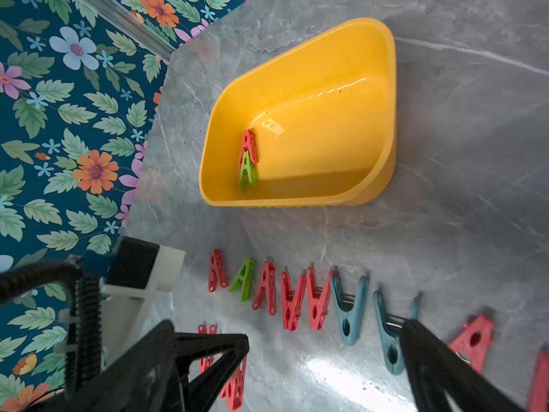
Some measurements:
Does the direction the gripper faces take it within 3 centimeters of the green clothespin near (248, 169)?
nope
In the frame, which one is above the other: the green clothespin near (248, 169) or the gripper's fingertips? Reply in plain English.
In the frame, the green clothespin near (248, 169) is above the gripper's fingertips.
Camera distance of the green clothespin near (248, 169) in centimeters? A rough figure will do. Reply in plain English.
The distance between the lens and the green clothespin near (248, 169) is 33 centimeters.
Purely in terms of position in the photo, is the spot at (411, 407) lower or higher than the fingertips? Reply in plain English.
In the photo, the spot at (411, 407) appears lower than the fingertips.
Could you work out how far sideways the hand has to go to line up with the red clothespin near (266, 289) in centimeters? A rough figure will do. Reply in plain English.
To line the gripper up with the red clothespin near (266, 289), it needs to move 2 centimeters left.
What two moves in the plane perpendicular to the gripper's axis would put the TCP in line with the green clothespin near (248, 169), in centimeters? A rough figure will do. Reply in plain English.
In the tool frame, pointing the fingers straight at the green clothespin near (248, 169) calls for a shift of 5 centimeters left and 2 centimeters down.
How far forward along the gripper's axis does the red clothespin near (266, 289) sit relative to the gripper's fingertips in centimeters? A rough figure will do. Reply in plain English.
For the fingertips to be even with the red clothespin near (266, 289), the arm must advance 14 centimeters.
